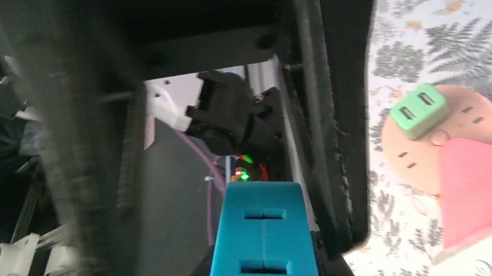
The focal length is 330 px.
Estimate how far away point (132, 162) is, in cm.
8.3
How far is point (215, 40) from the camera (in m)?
0.114
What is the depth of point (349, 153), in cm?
6.2
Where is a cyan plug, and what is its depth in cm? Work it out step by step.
Location: (420, 110)
Endpoints: (408, 94), (433, 126)
Apparent size = √((433 - 408)² + (126 - 94)²) = 41 px
Physical size ≈ 3.5 cm
Distance from the camera = focal length × physical size / apparent size = 330 × 3.5 / 41 = 28.2 cm
